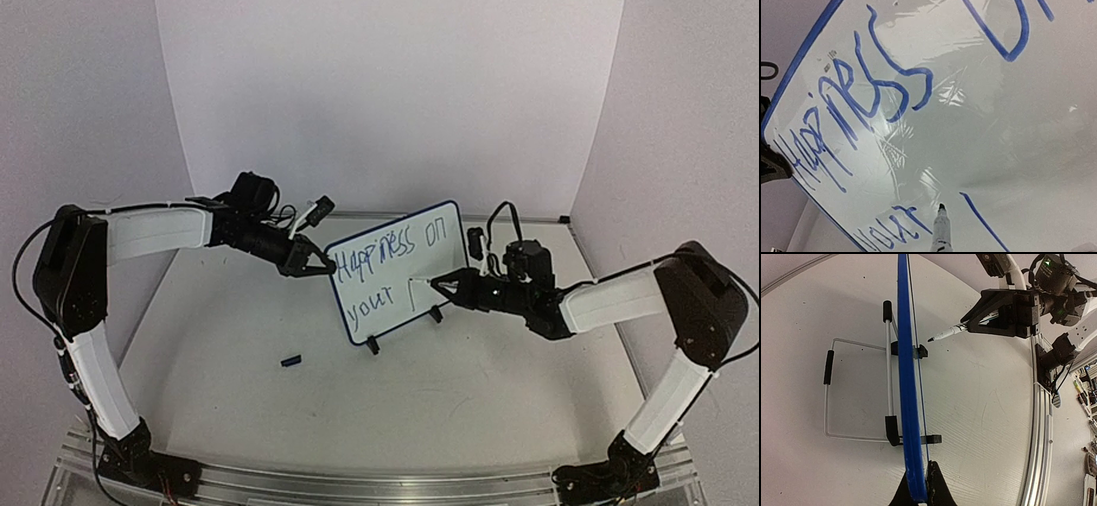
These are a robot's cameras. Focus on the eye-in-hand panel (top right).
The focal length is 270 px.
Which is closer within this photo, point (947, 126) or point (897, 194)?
point (947, 126)

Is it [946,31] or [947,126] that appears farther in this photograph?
[947,126]

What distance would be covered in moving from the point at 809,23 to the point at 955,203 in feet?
2.266

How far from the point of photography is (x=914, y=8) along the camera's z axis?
0.115 metres

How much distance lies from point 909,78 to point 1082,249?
152 mm

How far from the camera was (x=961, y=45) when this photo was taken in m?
0.116

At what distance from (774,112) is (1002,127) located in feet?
0.556

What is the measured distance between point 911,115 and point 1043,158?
7.2 cm

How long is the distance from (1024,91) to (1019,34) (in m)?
0.026

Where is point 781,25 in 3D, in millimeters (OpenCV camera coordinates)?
(-392, -273, 619)

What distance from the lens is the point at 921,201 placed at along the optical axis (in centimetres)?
17.8

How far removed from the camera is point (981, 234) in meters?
0.172

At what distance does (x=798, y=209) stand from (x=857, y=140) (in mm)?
638

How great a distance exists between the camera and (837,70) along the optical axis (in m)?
0.149

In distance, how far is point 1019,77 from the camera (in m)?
0.113

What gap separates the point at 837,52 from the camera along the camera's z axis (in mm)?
143

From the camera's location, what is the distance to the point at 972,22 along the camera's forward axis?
109mm

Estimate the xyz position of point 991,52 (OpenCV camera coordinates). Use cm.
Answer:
(2.7, -3.2, 11.3)

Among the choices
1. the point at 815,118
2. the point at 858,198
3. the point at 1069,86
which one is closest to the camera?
the point at 1069,86

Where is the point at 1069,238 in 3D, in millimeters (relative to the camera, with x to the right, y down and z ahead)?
(89, 69, 145)

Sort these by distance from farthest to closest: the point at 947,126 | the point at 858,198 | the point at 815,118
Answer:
1. the point at 858,198
2. the point at 815,118
3. the point at 947,126

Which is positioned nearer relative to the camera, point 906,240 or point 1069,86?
point 1069,86

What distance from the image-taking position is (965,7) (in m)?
0.107
